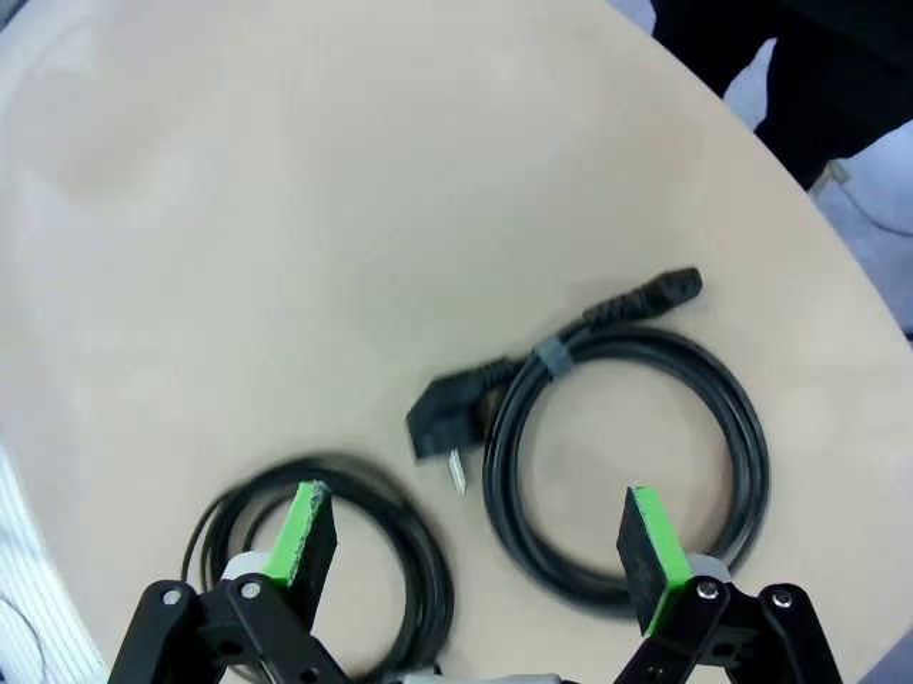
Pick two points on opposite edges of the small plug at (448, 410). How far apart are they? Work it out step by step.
Actual size ≈ 3.3 cm
Endpoints: (420, 399), (483, 425)
Size in pixels = √((483 − 420)² + (425 − 399)²) = 68 px
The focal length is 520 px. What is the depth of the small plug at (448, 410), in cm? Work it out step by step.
Depth = focal length × actual size ÷ size in pixels = 520 × 3.3 ÷ 68 = 25.2 cm
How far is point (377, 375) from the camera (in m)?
0.281
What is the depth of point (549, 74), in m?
0.292
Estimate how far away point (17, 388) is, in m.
0.334
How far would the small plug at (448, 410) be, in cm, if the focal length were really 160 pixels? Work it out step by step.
Depth = focal length × actual size ÷ size in pixels = 160 × 3.3 ÷ 68 = 7.8 cm
